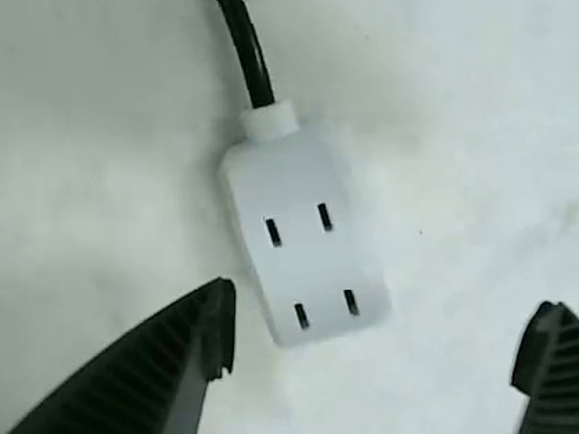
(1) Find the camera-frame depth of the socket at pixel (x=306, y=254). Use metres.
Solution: Around 0.157 metres.
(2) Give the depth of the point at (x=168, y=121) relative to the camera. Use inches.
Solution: Around 6.1 inches.
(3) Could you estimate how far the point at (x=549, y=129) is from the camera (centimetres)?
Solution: Around 15.6 centimetres.
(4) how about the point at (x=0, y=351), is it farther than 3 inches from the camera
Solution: Yes.
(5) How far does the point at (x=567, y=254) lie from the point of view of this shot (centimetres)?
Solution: Around 16.8 centimetres.
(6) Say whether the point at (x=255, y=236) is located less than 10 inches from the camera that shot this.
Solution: Yes.
